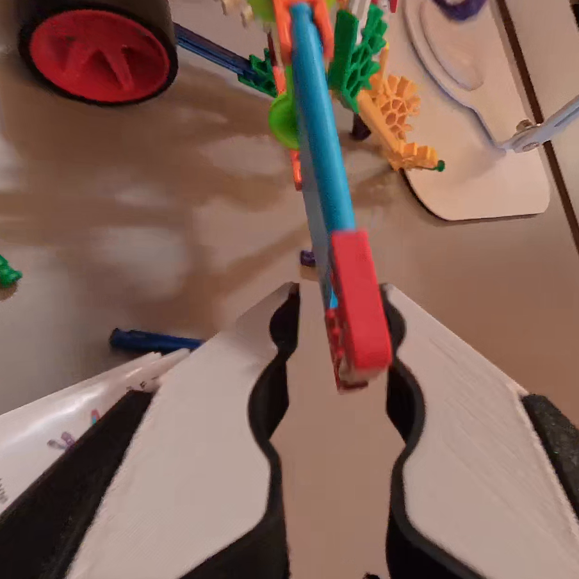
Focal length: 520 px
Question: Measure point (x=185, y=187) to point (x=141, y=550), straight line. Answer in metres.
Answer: 0.150

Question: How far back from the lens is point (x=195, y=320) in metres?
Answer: 0.182

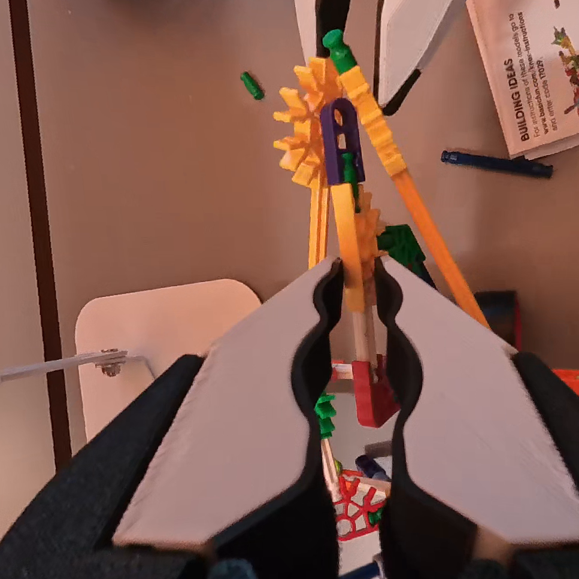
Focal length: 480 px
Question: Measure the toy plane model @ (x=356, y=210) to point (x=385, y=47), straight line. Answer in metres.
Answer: 0.044

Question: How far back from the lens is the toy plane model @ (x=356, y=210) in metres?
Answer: 0.144

